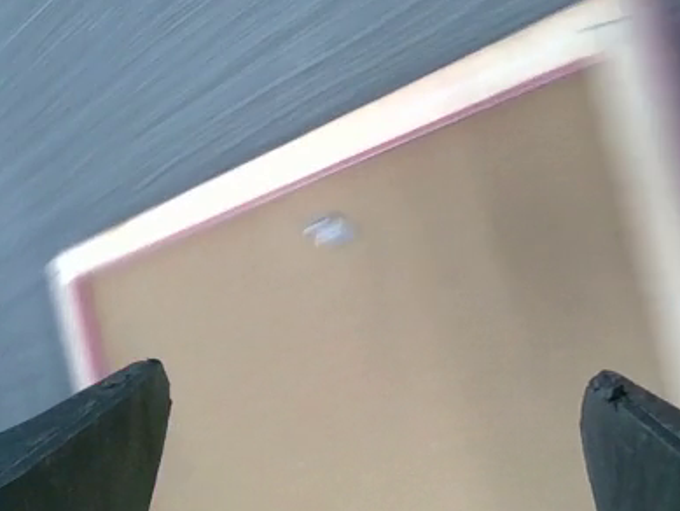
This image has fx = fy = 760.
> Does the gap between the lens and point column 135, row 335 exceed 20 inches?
no
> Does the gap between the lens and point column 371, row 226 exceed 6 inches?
yes
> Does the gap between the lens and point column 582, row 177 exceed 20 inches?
no
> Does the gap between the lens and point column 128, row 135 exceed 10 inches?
yes
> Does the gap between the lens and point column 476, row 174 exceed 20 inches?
no
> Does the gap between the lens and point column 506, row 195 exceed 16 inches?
no
